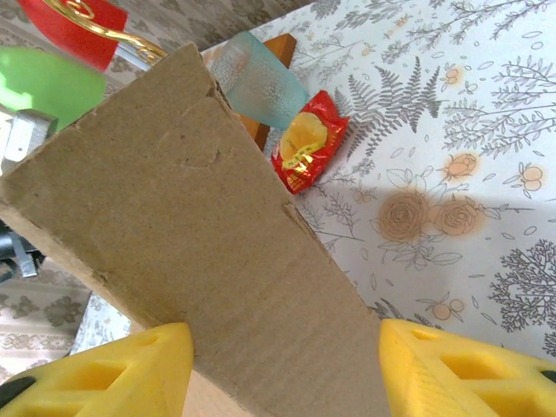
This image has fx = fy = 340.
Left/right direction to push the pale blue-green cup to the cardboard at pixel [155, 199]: left.
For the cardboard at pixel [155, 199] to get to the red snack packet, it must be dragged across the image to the right.
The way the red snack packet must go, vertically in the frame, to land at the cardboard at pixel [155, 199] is down.
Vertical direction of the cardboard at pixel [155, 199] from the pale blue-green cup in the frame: down
